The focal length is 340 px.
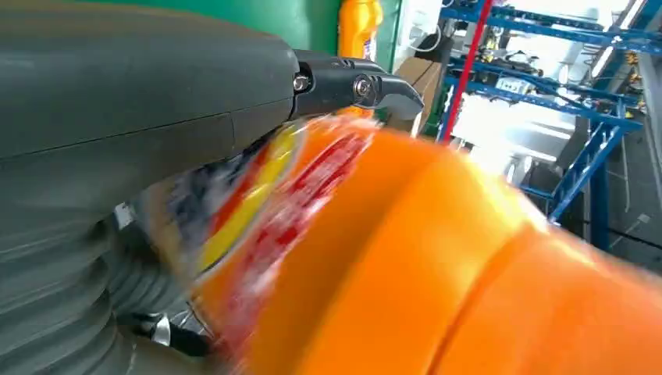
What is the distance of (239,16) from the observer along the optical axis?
37.1 centimetres
